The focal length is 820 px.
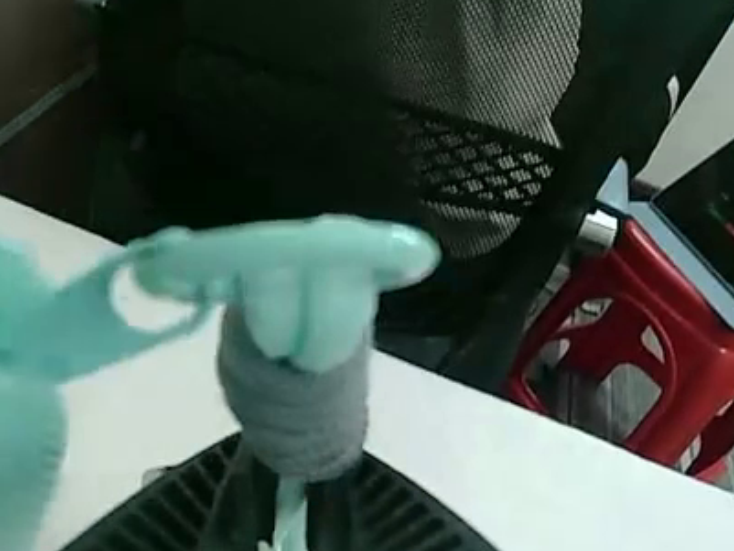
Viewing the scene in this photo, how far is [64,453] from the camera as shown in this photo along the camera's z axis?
282mm

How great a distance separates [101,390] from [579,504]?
19.9 centimetres

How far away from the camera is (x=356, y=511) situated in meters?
0.114

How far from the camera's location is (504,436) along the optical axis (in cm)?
35.6

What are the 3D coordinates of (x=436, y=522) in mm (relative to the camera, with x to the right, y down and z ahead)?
(9, 33, 110)

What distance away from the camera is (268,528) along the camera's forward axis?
0.416 feet

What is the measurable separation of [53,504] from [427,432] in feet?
0.494

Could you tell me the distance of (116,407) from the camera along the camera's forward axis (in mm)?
302

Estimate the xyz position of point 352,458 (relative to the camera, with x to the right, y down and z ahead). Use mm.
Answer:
(-2, 29, 127)

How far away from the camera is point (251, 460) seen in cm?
12.4

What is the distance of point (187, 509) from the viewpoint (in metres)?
0.110

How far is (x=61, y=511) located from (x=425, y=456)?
0.467 ft

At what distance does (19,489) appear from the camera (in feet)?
0.874

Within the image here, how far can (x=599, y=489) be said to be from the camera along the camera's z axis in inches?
13.89

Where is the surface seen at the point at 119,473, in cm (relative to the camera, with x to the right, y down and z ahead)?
(-8.7, 7.0, 28.3)
